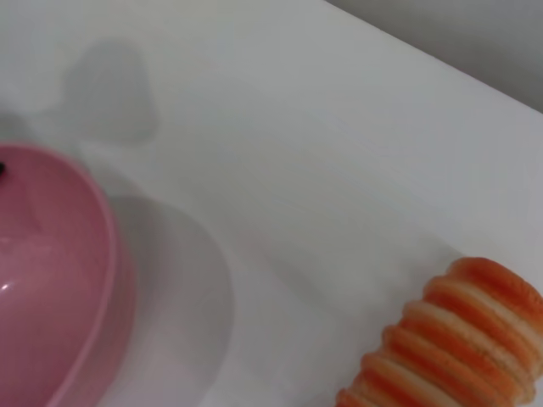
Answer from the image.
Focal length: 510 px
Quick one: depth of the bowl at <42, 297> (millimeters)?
261 mm
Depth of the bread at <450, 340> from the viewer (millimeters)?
187 mm
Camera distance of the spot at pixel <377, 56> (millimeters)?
325 mm
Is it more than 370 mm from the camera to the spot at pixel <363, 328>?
no
